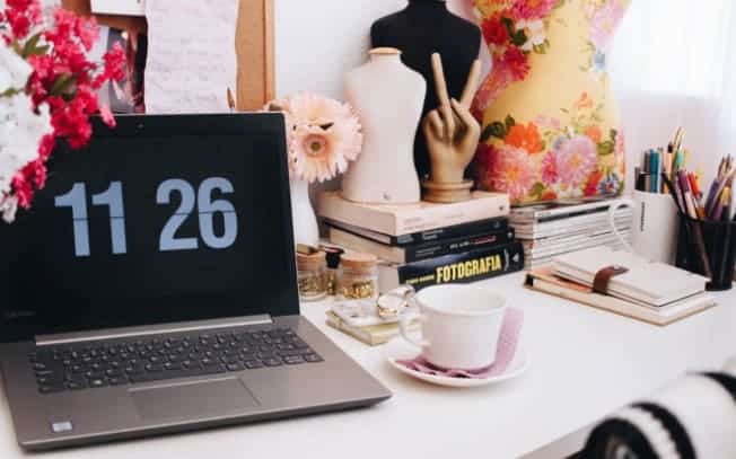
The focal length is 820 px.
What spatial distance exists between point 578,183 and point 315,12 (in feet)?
1.64

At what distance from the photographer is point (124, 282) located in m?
0.92

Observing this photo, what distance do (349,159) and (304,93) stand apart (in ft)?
0.38

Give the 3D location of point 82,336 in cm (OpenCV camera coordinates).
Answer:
(-31, 12, 88)

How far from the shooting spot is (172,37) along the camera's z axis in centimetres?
109

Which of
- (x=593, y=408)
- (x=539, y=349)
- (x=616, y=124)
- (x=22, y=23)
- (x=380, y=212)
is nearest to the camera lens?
(x=22, y=23)

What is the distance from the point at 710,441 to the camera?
394 millimetres

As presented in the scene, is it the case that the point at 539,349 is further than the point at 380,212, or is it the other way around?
the point at 380,212

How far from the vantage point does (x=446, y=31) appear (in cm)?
127

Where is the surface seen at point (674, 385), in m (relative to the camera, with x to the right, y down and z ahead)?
(0.16, 0.08, 0.42)

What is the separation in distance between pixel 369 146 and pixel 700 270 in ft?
1.74

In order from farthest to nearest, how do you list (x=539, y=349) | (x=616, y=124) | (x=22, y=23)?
(x=616, y=124)
(x=539, y=349)
(x=22, y=23)

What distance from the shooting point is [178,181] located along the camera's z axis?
96cm

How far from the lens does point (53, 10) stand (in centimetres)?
68

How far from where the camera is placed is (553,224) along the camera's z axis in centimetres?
125

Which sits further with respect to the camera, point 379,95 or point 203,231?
point 379,95

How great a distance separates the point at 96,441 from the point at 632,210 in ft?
3.13

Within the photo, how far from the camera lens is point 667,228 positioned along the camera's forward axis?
1290mm

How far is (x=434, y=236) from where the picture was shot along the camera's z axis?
114 cm

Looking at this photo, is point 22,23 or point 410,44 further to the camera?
point 410,44

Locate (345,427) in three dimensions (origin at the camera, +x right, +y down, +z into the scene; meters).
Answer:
(-0.02, 0.18, 0.72)

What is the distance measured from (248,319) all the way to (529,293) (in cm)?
41

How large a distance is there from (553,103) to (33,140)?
35.1 inches
